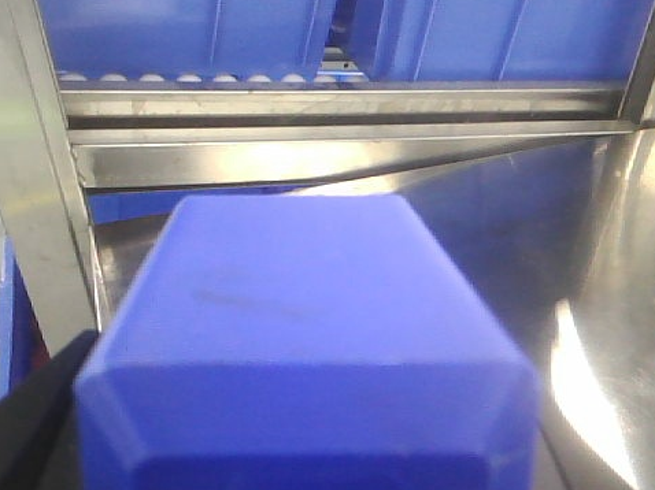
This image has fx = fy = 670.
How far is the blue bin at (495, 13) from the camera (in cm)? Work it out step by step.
True size ≈ 28.4 cm
Edge pixels: (355, 13), (650, 13)
Size in the image = 650 - 355 = 295 px
Distance from the camera = focal length · true size / size in the image = 670 · 28.4 / 295 = 64.5 cm
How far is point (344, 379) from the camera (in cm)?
7.0
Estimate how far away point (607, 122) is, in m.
0.71
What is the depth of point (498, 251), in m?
0.54
